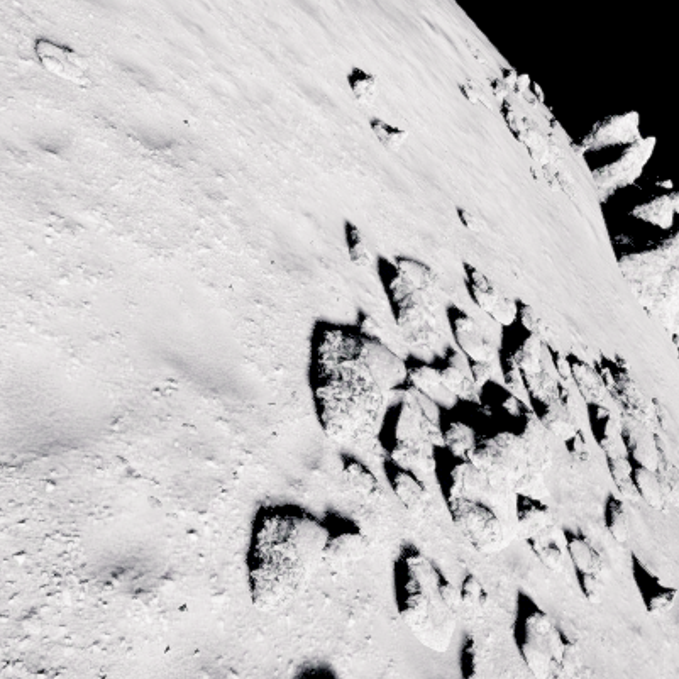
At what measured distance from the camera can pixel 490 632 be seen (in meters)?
6.45

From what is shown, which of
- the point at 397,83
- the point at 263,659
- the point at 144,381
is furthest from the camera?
the point at 397,83

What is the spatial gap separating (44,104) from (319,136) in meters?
4.93

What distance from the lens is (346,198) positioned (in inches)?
368

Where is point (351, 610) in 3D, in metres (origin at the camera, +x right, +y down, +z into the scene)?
(0.11, 2.69, 5.09)

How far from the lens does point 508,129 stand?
19270 mm

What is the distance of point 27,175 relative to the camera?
5.13 metres

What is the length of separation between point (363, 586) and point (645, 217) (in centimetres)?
2549

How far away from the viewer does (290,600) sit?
15.2 ft

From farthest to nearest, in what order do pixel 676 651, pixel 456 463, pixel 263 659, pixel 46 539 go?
pixel 676 651, pixel 456 463, pixel 263 659, pixel 46 539

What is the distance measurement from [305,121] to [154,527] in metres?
7.63

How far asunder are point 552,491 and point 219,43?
923 centimetres

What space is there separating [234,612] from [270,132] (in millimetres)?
6995

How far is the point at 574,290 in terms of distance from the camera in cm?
1633

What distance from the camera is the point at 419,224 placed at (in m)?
10.9

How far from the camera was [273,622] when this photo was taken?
442 centimetres

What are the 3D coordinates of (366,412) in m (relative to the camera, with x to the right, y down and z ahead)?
(0.32, 0.91, 6.54)

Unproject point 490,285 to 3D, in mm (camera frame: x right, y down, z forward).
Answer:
(2996, -1016, 11318)

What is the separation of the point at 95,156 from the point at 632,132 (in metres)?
27.4

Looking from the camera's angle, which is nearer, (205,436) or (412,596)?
(205,436)

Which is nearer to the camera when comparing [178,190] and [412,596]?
[412,596]

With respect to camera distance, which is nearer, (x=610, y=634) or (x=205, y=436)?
(x=205, y=436)

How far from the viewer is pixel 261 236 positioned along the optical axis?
7.25 metres
